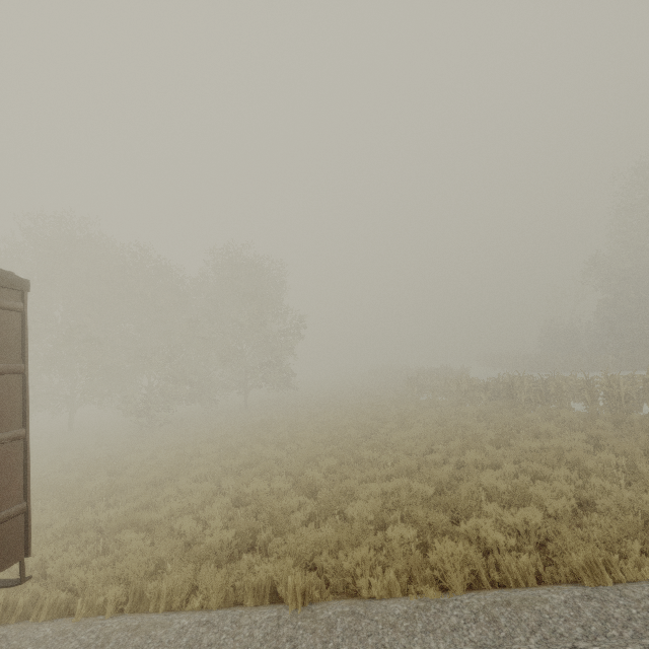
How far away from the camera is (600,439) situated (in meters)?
10.2

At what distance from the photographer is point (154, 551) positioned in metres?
6.62

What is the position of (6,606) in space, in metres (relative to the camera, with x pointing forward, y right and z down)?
(5.28, -5.17, 4.59)

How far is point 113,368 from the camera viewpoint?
2306cm

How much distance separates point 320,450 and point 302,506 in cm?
395

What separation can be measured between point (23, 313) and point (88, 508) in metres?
7.78

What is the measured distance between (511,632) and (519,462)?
715 cm

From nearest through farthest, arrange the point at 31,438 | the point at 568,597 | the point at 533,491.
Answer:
1. the point at 568,597
2. the point at 533,491
3. the point at 31,438

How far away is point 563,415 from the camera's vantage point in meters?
13.1

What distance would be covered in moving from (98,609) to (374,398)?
22.1 metres

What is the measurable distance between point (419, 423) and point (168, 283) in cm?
2211

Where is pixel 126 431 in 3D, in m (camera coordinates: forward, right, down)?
(23.73, -14.50, 7.82)

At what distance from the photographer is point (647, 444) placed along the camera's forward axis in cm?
900

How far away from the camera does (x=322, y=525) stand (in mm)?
7016

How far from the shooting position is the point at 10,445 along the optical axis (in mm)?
4156

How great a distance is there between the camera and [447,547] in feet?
16.3

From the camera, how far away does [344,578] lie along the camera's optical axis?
16.7 ft

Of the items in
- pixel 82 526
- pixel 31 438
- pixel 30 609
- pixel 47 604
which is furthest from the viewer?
pixel 31 438

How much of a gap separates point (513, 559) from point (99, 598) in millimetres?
6784

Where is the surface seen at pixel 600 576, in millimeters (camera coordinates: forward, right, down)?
(4484, 3819, 3482)

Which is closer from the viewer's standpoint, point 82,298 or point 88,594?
point 88,594

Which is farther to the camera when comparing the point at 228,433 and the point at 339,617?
the point at 228,433

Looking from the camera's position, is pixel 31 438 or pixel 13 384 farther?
pixel 31 438
